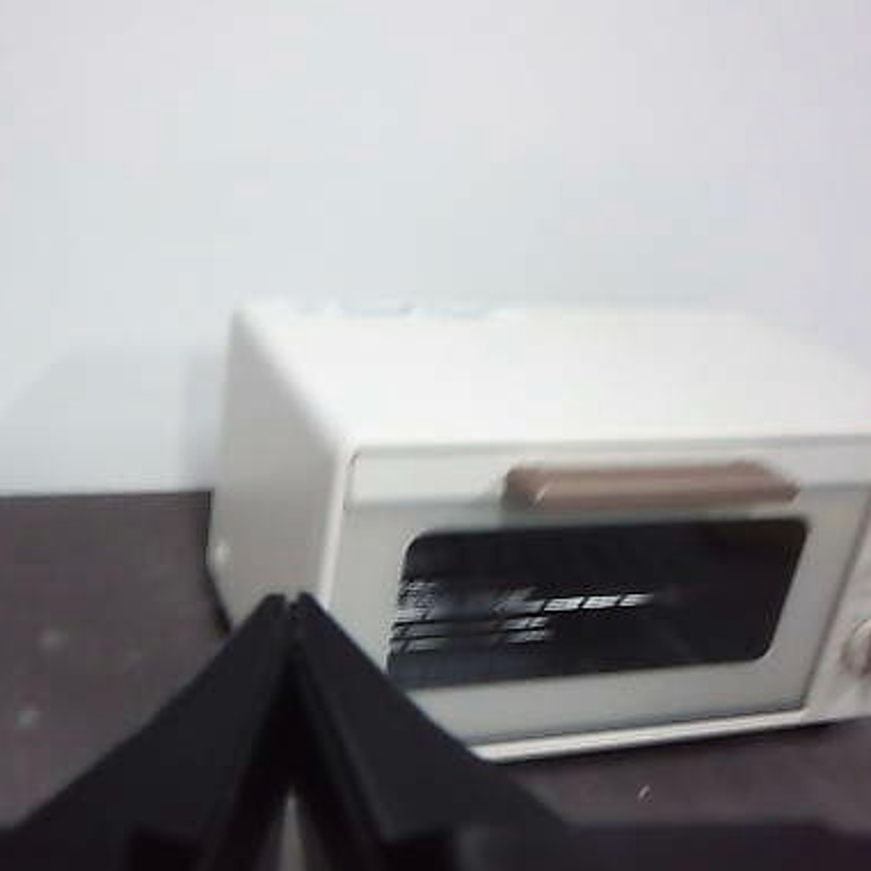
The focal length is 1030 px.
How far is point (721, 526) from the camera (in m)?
0.521
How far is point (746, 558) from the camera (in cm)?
53.4
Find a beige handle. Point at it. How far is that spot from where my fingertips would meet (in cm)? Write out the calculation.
Where the fingertips would meet: pixel (296, 669), depth ~ 12.3 cm
Beige handle: pixel (540, 485), depth ~ 44.5 cm
Ahead = object depth - fingertip depth = 44.5 - 12.3 = 32.2 cm
Right of the fingertips ~ 10.7 cm
Down from the fingertips ~ -0.1 cm
Distance = sqrt(ahead**2 + right**2 + down**2) = sqrt(32.2**2 + 10.7**2 + (-0.1)**2) = 33.9 cm
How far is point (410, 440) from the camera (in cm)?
44.4
